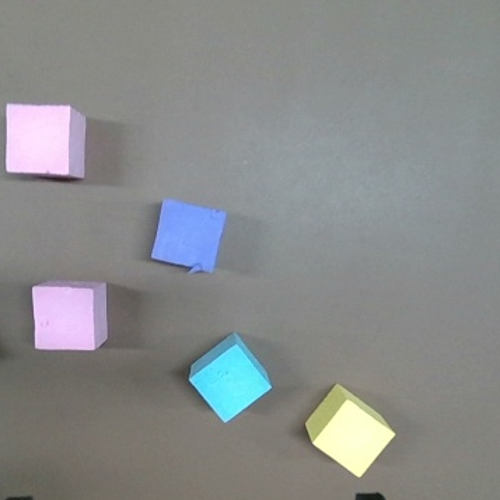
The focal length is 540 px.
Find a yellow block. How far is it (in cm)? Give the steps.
Location: (349, 429)
Opposite edges: (318, 406), (379, 456)
Size in the image = sqrt((379 - 318)^2 + (456 - 406)^2) = 79 px
Actual size: about 8.0 cm
Depth = focal length * actual size / size in the image = 540 * 8.0 / 79 = 54.7 cm
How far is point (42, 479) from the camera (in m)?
0.619
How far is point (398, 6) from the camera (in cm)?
54.1
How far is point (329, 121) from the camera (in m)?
0.559
